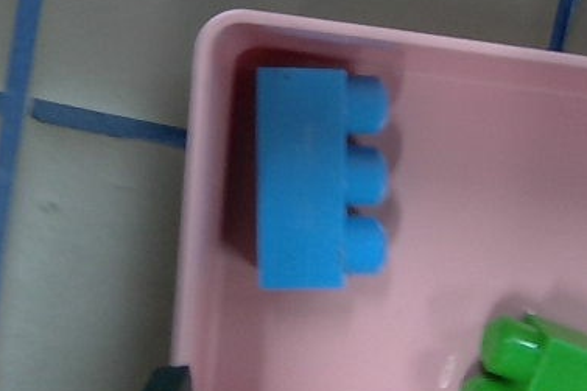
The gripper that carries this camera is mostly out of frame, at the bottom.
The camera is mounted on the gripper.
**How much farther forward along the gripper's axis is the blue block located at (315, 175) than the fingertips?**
152 mm from the fingertips.

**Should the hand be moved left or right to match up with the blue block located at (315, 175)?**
That's left.

